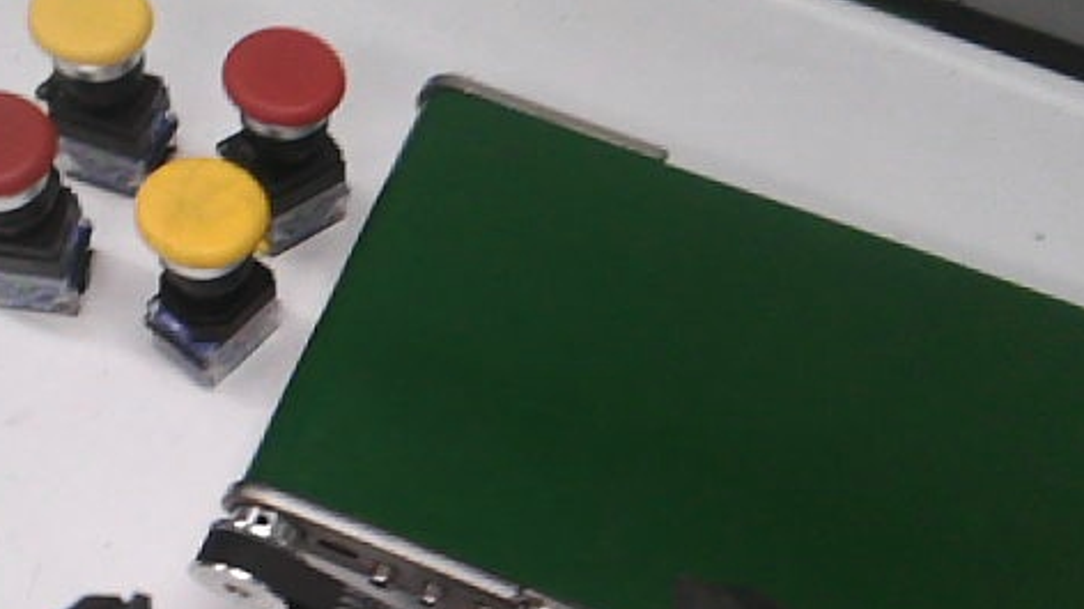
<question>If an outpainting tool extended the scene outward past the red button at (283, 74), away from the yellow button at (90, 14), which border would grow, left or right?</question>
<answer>right</answer>
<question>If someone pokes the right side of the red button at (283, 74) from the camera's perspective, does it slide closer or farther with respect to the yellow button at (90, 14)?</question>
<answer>closer</answer>
